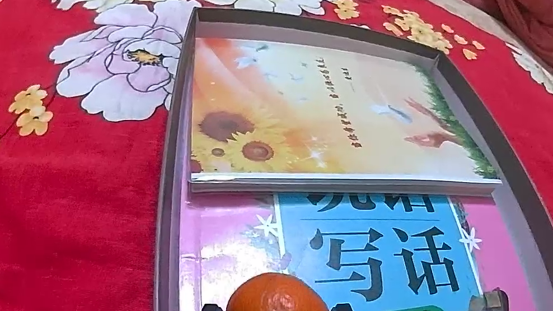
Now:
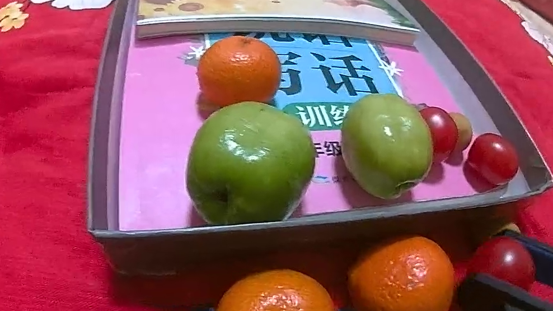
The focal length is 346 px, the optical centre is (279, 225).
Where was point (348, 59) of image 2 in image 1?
[430, 235]
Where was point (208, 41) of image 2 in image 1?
[278, 210]
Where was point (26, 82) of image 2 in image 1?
[52, 236]
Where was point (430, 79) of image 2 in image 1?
[506, 248]
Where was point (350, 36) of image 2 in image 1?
[432, 193]
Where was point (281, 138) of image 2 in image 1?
out of view
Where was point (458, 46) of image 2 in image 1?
[539, 210]
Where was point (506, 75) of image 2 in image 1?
out of view
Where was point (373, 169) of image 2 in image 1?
out of view
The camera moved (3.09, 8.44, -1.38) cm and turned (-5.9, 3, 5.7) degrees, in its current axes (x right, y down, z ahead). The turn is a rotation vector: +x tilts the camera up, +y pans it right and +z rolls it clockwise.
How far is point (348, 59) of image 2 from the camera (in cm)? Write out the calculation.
Same point in image 1: (430, 235)
Lens distortion: too large to triangulate
Depth ≈ 20.1 cm
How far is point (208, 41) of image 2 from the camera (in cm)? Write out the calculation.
Same point in image 1: (278, 210)
Lens distortion: too large to triangulate
Depth ≈ 18.4 cm
